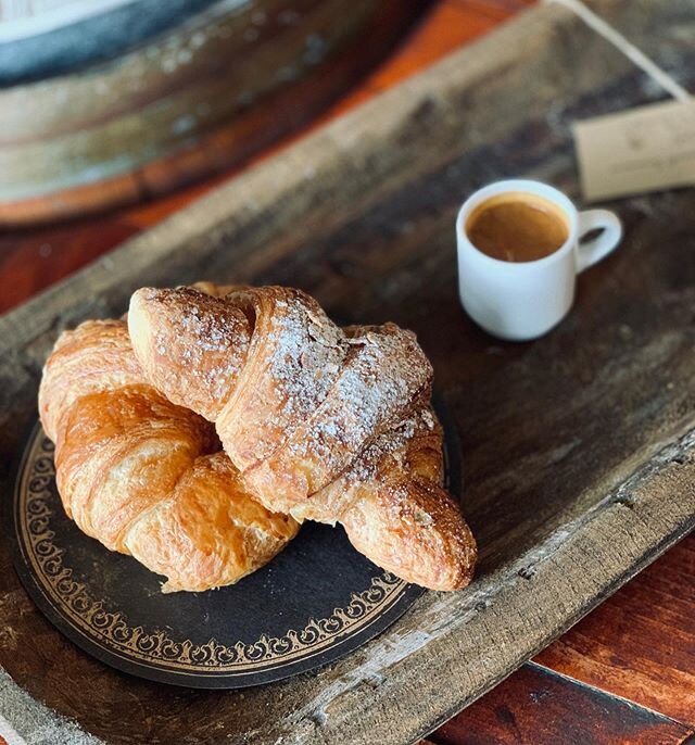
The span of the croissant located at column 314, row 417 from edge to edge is 9 cm.
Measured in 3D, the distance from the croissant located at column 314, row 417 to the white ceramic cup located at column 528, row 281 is 14 cm.
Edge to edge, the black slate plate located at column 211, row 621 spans 16 cm.
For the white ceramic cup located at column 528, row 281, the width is 7 cm.
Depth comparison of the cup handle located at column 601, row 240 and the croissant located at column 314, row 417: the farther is the cup handle.
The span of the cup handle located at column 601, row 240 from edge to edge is 2 cm.
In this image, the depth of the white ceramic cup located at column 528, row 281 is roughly 65 cm.
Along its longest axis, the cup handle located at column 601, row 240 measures 3 cm.
